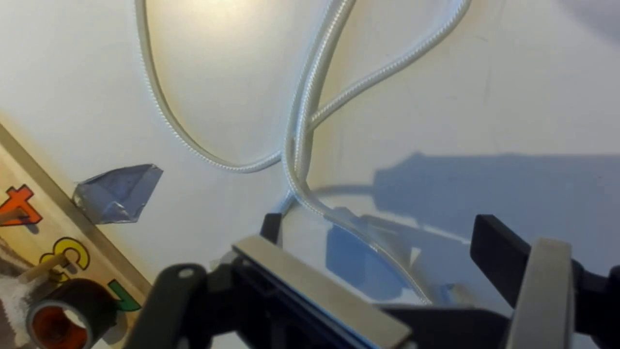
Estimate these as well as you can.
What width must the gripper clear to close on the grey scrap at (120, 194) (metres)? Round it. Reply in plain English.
A grasp on the grey scrap at (120, 194) requires a jaw opening of about 0.04 m.
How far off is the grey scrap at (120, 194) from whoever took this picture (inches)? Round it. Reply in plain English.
Along the camera's viewing axis, the grey scrap at (120, 194) is 10 in out.
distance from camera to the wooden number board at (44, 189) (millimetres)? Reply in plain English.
The distance between the lens and the wooden number board at (44, 189) is 238 mm.
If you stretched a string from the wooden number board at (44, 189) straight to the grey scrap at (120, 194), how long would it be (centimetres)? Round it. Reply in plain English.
The real-world distance between the wooden number board at (44, 189) and the grey scrap at (120, 194) is approximately 5 cm.
